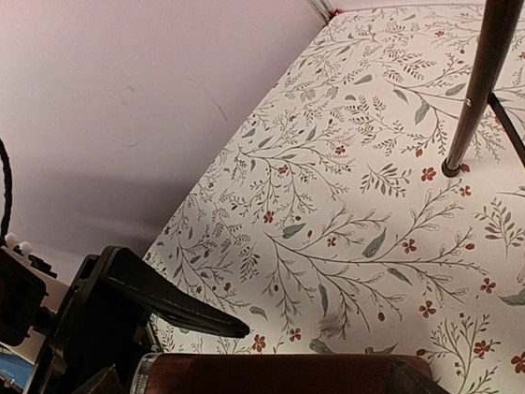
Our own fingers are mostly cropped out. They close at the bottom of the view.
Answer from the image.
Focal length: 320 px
wrist camera vertical offset from the tool axis to the tripod leg near (493, 47)
Round it. Use a full sentence. In the end effector's frame, the tripod leg near (493, 47)'s up/down displacement from the approach line is 4 in up.
If I wanted my jaws lined up with the tripod leg near (493, 47), how far would I slide sideways? Round it. Use a full sentence. Centering the tool tip on the tripod leg near (493, 47) calls for a sideways translation of 4 in right.
how far away is the tripod leg near (493, 47) from the camera in this shot
Round it. Use a full sentence. The camera is separated from the tripod leg near (493, 47) by 3 in.
